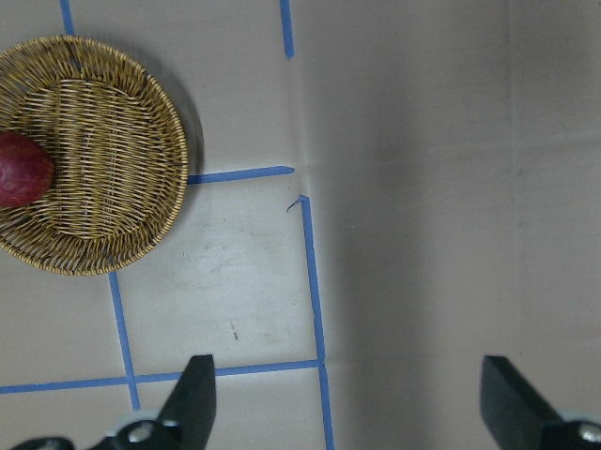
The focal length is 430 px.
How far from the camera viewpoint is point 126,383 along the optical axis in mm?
527

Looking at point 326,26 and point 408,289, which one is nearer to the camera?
point 326,26

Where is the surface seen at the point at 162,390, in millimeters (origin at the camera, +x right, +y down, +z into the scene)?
(-173, 203, 528)

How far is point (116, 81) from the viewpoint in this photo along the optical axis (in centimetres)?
46.5

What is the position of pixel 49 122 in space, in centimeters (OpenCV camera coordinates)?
(-28.2, -11.3, 47.9)

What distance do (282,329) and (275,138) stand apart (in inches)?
8.81

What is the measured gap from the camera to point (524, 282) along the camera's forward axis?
0.506m

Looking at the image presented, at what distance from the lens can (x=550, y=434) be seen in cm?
10.8

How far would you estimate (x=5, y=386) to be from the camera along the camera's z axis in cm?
52.9

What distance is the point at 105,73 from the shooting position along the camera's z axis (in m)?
0.463

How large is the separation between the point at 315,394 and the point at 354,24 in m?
0.428

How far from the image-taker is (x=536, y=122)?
48.1cm

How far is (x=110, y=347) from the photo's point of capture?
52.1 cm

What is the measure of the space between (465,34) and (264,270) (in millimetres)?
343

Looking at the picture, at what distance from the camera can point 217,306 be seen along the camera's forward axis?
1.682ft

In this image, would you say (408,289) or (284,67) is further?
(408,289)

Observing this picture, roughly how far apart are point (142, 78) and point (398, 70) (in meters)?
0.271

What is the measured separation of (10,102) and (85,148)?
0.091 m

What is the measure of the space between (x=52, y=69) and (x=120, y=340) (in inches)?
12.37

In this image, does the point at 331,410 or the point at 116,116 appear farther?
the point at 331,410

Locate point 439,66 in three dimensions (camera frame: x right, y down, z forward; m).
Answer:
(0.147, -0.172, 0.473)
